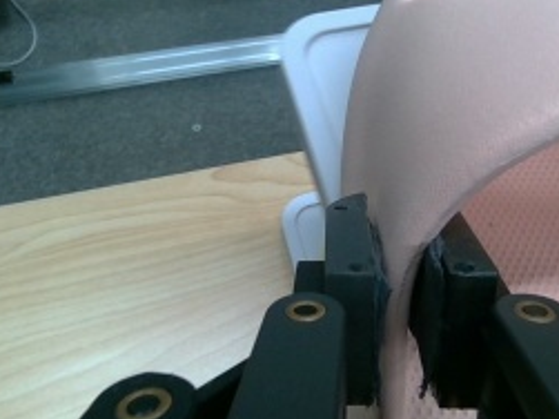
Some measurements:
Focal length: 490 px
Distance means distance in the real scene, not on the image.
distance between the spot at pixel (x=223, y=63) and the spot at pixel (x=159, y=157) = 286 mm.
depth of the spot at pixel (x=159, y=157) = 1122 mm.
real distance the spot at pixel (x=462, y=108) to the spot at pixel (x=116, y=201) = 303 mm.
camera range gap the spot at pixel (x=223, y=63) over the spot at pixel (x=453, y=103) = 1128 mm.
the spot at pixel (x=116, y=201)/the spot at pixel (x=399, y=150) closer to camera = The spot at pixel (x=399, y=150).
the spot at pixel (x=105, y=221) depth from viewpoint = 343 mm.
